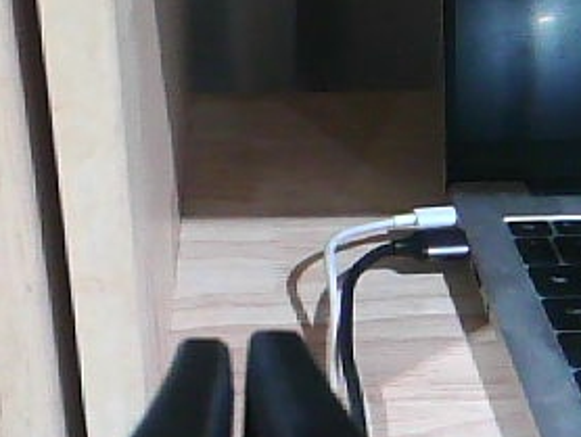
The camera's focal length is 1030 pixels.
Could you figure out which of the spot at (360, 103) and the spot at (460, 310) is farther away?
Depth comparison of the spot at (360, 103) and the spot at (460, 310): the farther is the spot at (360, 103).
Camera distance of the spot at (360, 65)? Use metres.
The camera is separated from the spot at (360, 65) by 0.638 m.
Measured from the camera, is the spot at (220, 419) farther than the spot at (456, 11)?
No.
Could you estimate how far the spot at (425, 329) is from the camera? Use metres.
The spot at (425, 329) lies at roughly 0.386 m from the camera.
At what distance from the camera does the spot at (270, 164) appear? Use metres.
The camera depth at the spot at (270, 164) is 0.496 m.
